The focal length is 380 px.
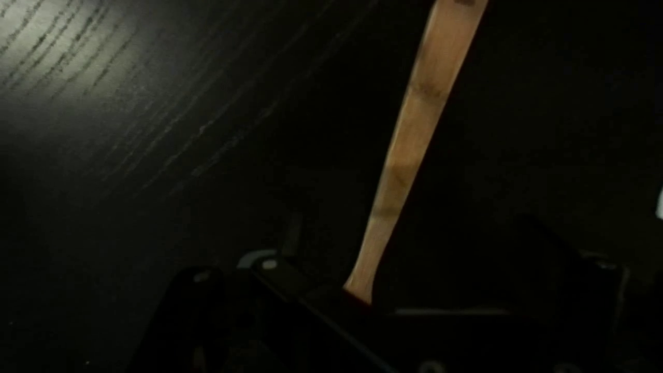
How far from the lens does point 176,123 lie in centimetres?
18.6

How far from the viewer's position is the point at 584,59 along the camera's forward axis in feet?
0.611

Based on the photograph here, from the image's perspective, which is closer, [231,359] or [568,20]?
[568,20]

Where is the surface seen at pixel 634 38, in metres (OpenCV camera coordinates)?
(0.145, -0.072, 0.184)

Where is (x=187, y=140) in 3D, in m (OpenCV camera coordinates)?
(-0.073, -0.024, 0.190)

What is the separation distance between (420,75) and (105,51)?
0.144 m

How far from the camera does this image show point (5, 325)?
22.9 centimetres

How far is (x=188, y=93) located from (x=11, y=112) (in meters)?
0.083

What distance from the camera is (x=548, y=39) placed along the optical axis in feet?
0.595

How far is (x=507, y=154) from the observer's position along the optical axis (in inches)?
8.06

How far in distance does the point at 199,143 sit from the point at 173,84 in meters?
0.030

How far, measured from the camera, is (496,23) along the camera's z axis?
0.580 feet

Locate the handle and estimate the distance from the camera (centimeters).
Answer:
(409, 139), 19.4 centimeters

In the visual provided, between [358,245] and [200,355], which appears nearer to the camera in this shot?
[200,355]

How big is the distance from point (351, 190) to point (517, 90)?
0.321 ft

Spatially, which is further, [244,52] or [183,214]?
[183,214]

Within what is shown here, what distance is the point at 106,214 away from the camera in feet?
0.669

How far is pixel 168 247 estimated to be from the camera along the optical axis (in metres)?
0.215
